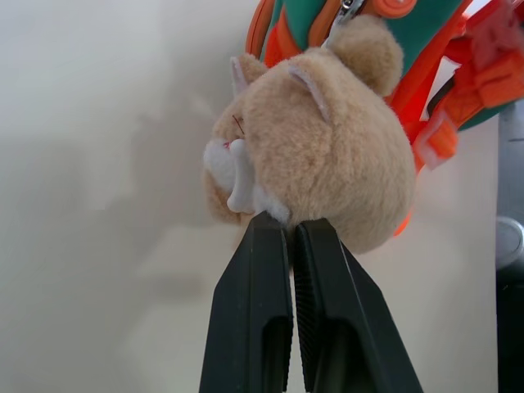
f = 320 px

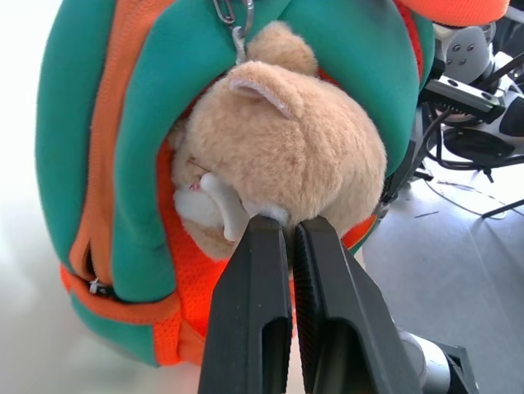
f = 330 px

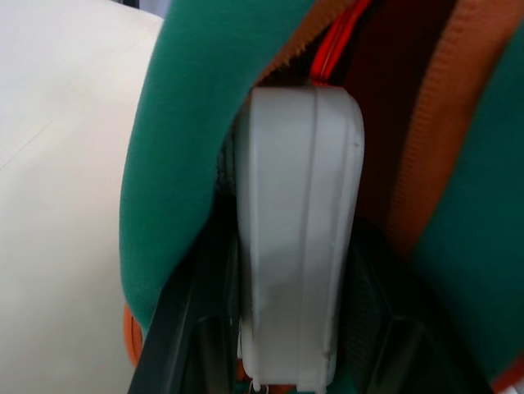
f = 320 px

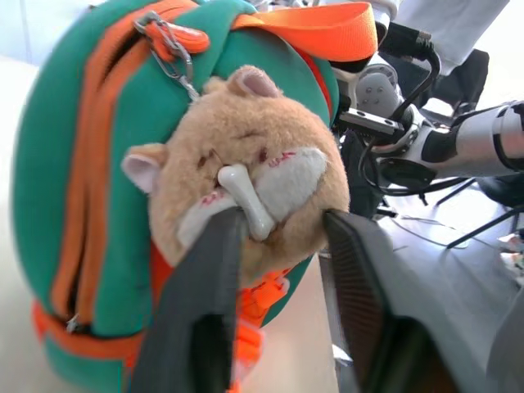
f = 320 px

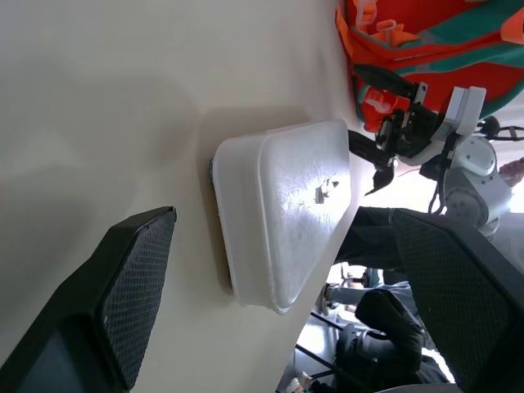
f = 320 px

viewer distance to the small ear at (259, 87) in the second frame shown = 8.4 centimetres.
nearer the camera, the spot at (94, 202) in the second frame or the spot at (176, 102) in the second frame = The spot at (176, 102) in the second frame.
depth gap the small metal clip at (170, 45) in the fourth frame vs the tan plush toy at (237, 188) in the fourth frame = 2.2 centimetres.
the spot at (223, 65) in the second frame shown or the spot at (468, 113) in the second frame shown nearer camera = The spot at (223, 65) in the second frame shown.
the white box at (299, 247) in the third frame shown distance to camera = 6.9 centimetres.
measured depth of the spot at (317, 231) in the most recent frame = 20.2 centimetres.
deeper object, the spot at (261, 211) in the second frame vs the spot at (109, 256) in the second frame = The spot at (109, 256) in the second frame.
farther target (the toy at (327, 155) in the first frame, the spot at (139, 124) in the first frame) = The spot at (139, 124) in the first frame.
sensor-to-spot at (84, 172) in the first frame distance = 22.0 centimetres.
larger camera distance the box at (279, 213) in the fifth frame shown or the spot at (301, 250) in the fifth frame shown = The spot at (301, 250) in the fifth frame shown.
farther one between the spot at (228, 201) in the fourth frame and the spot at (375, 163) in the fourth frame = The spot at (375, 163) in the fourth frame.
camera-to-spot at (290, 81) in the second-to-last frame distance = 14.9 centimetres.
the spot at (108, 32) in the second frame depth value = 9.7 centimetres.
